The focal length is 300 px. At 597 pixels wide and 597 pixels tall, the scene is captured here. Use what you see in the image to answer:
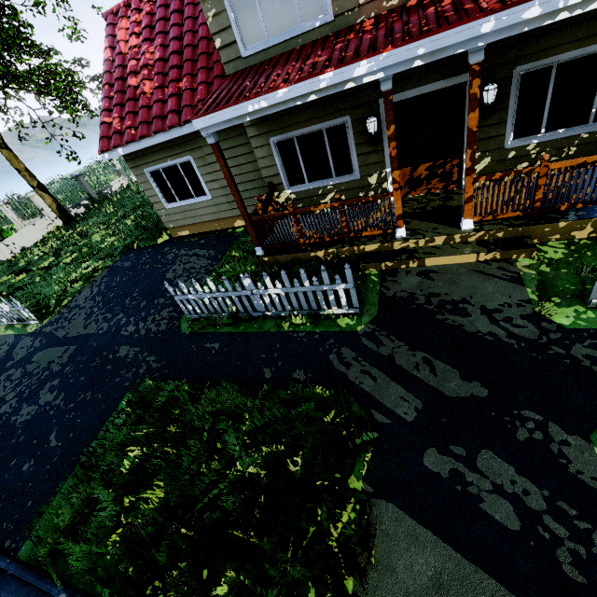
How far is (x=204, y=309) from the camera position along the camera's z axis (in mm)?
6570

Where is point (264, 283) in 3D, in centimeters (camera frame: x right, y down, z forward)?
(-81, -37, 712)

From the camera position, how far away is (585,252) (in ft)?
16.2

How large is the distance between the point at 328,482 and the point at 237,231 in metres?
8.07

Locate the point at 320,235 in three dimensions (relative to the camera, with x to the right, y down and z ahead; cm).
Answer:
(53, -152, 722)

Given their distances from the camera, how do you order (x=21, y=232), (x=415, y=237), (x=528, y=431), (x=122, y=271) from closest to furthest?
(x=528, y=431)
(x=415, y=237)
(x=122, y=271)
(x=21, y=232)

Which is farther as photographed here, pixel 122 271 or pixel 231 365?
pixel 122 271

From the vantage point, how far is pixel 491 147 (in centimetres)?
628

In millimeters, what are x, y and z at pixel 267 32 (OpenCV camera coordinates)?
(-628, -5350, 5996)

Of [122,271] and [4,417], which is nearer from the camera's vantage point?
[4,417]

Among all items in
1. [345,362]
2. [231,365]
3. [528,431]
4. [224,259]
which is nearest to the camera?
[528,431]

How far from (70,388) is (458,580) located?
7.31m

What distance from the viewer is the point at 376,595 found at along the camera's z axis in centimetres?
276

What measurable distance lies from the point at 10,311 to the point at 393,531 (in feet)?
38.3

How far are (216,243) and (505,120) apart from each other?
25.9 feet

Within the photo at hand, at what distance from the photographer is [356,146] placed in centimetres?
693

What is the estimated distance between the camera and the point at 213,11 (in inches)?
234

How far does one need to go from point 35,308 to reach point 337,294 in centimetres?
996

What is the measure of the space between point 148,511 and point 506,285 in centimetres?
619

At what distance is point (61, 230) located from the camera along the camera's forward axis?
17250 mm

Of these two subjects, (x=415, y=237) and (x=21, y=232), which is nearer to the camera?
(x=415, y=237)

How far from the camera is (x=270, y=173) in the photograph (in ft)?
25.9

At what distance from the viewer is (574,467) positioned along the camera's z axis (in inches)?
118
